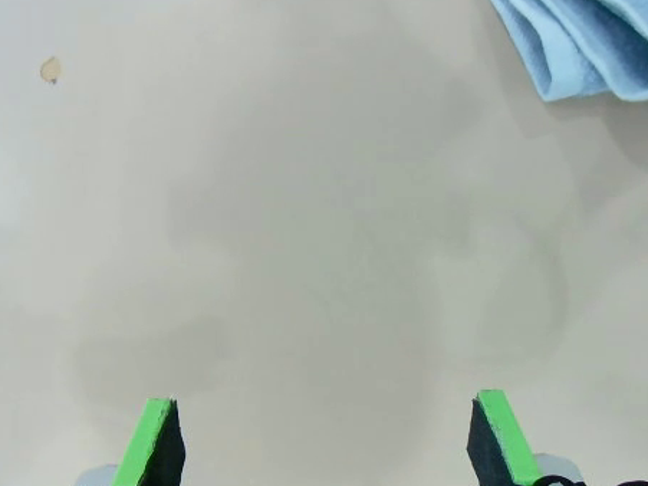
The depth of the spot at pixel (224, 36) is 10.8 in.
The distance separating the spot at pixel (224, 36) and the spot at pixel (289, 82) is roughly 1.9 in.
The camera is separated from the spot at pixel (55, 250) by 11.5 in.
